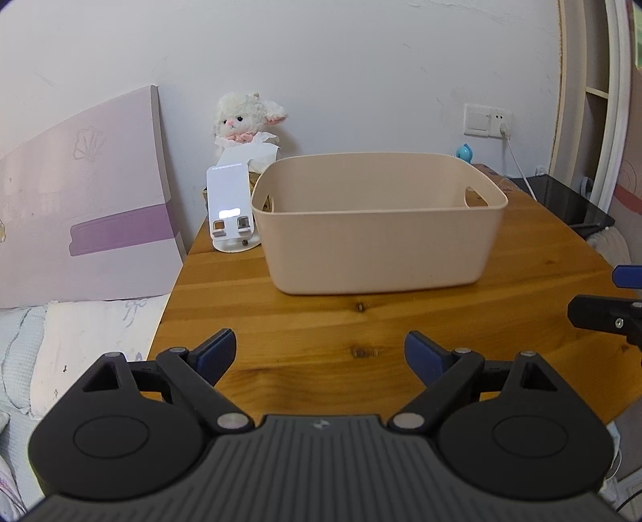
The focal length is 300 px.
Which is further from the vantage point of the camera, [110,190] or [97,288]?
[97,288]

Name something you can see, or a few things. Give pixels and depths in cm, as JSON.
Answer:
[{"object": "wooden counter", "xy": [322, 329], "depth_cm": 32.3}, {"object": "plush lamb", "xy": [246, 120], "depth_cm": 56.3}, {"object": "white phone stand", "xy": [230, 209], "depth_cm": 42.9}]

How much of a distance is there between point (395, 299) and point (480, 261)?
0.12 meters

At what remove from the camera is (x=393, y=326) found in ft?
1.04

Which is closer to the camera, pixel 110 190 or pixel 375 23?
pixel 375 23

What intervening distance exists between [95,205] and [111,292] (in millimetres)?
271

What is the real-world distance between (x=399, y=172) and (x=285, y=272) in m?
0.26

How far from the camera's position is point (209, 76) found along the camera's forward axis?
579 mm

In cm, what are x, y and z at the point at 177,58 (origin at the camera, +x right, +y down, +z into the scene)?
(-34.6, -48.7, 53.4)

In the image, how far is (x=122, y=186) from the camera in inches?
24.03

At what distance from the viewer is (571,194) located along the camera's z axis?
0.68 meters

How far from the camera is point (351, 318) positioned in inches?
13.15

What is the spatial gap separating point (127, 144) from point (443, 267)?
720 millimetres

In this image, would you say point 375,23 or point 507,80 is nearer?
point 375,23

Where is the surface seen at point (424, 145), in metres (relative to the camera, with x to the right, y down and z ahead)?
(0.281, -0.316, 0.741)

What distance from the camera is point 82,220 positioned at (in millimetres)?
625

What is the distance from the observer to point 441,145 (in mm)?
744

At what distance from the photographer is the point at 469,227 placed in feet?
0.95
